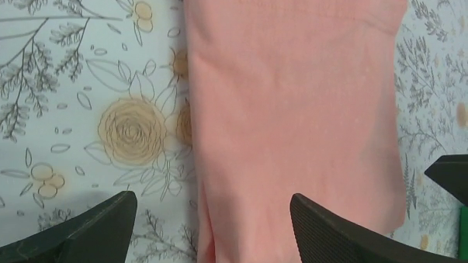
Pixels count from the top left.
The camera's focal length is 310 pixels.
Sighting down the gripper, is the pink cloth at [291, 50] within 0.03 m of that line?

nope

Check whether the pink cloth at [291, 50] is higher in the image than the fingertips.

yep

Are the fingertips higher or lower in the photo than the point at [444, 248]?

higher

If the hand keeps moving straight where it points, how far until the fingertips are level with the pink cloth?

roughly 0.119 m

